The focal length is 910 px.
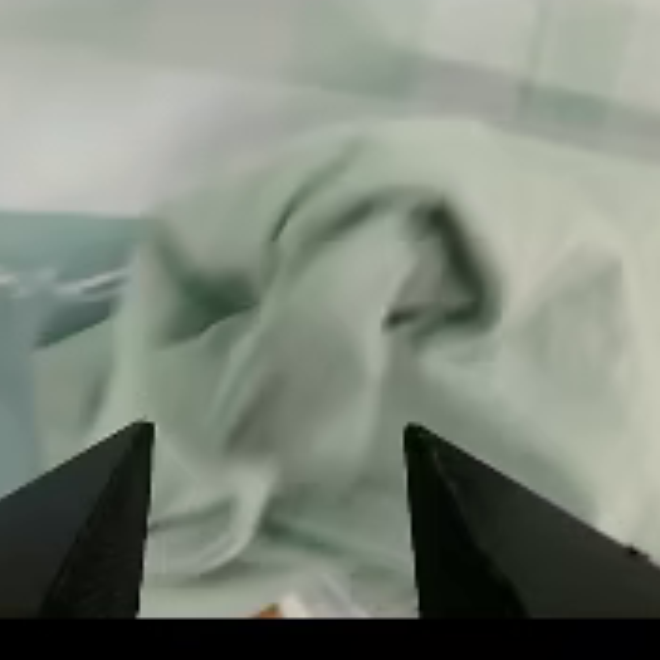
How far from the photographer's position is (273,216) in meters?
0.25

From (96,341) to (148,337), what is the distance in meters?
0.01

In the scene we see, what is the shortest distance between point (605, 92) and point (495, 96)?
4.5cm

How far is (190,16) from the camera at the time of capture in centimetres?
21.7

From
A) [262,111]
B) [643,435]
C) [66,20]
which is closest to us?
[66,20]

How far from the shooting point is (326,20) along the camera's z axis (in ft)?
0.77

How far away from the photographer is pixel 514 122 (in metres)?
0.28

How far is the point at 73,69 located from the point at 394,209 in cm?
10.2

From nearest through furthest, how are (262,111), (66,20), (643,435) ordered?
1. (66,20)
2. (262,111)
3. (643,435)

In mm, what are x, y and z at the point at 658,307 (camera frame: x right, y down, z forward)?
(124, -9, 349)

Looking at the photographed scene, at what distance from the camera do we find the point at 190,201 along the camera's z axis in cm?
23.6

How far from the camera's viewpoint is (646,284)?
341 millimetres

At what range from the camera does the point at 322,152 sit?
0.821 feet

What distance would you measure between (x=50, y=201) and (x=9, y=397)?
5.2cm

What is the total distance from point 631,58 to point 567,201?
0.05 meters

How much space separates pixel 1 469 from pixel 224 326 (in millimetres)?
71

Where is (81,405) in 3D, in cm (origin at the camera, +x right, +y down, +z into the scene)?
(-6.7, 2.0, 24.0)

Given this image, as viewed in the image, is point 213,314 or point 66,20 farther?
point 213,314

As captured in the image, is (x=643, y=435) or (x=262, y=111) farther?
(x=643, y=435)

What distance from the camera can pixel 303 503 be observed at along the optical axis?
11.27 inches

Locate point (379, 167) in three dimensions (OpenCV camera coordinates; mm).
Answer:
(14, -47, 261)

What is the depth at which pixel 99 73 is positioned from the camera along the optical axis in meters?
0.21
